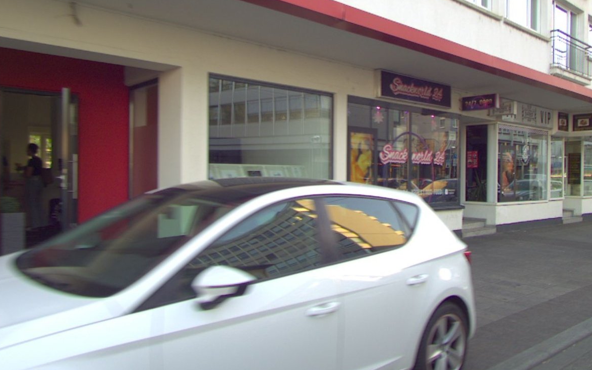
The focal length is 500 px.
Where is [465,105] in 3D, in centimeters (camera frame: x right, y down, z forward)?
(383, -174, 1144)

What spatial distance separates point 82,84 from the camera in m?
7.77

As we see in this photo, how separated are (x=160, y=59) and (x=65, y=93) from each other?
6.83 feet

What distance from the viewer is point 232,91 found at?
11.3m

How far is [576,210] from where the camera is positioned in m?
16.9

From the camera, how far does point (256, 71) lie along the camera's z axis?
25.0 feet

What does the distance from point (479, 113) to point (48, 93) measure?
9.40 meters

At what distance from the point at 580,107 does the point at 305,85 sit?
10.8 metres

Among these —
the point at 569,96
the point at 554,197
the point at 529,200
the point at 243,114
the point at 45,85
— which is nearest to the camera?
the point at 45,85

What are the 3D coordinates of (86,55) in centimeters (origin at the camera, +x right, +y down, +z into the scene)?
(-264, -158, 623)

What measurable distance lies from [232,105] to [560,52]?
10364mm

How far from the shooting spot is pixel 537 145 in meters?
14.7

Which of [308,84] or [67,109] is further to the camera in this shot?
[308,84]

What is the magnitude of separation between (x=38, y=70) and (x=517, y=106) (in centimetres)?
1019

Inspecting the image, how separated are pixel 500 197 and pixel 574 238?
189 centimetres

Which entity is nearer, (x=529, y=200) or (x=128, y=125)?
(x=128, y=125)

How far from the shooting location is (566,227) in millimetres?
14203

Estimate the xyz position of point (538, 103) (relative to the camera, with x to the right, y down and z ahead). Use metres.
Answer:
(6.66, -2.17, 13.91)

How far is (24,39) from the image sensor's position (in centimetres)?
549

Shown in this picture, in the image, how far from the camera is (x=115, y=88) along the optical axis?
8118 millimetres

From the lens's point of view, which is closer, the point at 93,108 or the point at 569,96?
the point at 93,108

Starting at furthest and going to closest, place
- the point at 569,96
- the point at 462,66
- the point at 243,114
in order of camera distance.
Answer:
the point at 569,96, the point at 243,114, the point at 462,66

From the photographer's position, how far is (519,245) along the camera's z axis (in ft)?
34.1
